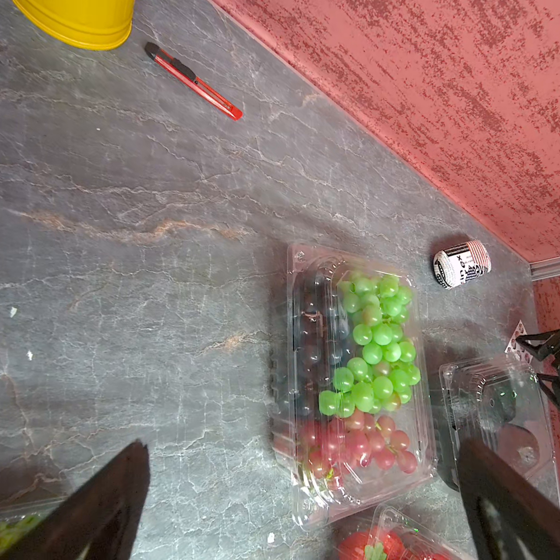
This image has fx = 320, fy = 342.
**To get rid of the red cutter with a single half-width crop, which side should I cut away, right or left?**
Left

**Turning the photo 90 degrees so its left edge becomes the bottom, would the red cutter be below or above the gripper?**
Below

